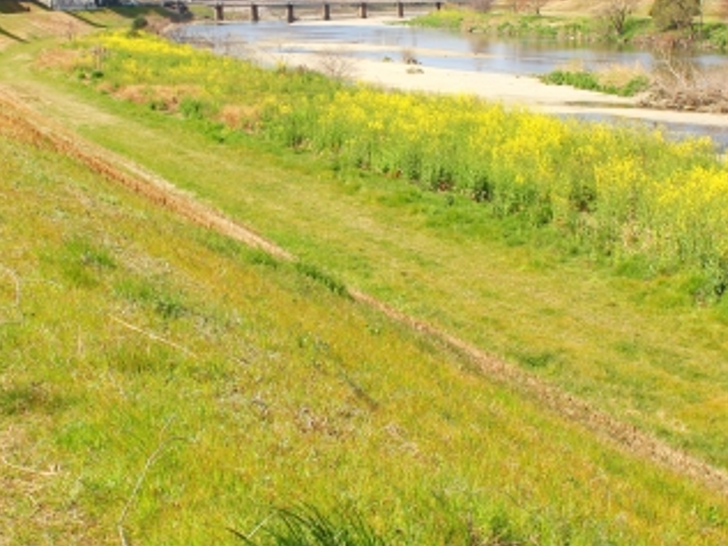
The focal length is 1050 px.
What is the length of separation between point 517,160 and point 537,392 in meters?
10.0

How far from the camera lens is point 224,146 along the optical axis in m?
26.2

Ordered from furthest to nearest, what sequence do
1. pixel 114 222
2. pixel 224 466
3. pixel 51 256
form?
pixel 114 222, pixel 51 256, pixel 224 466

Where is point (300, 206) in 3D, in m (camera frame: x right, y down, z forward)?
(-1.22, -1.30, 20.22)

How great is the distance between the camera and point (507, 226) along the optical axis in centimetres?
1828

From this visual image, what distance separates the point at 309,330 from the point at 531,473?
3214mm

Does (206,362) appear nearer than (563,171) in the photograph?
Yes

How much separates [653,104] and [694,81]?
7.36ft

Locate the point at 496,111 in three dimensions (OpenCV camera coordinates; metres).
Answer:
(3.18, -3.88, 25.04)

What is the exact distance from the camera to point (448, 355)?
1071 centimetres

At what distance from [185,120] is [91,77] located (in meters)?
10.9

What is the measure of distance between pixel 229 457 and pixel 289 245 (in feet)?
38.5

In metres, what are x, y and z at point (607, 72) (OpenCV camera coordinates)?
(11.30, -9.32, 48.33)

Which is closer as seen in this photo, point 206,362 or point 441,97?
point 206,362

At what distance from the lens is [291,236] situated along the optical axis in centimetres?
1787

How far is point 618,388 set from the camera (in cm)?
1180

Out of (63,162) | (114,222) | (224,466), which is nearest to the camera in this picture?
(224,466)

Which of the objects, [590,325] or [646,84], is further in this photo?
[646,84]

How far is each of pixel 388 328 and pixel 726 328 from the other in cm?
520

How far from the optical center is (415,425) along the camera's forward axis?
23.1 ft

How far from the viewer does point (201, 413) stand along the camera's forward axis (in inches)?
247

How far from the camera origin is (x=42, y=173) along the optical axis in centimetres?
1445

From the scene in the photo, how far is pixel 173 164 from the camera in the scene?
933 inches
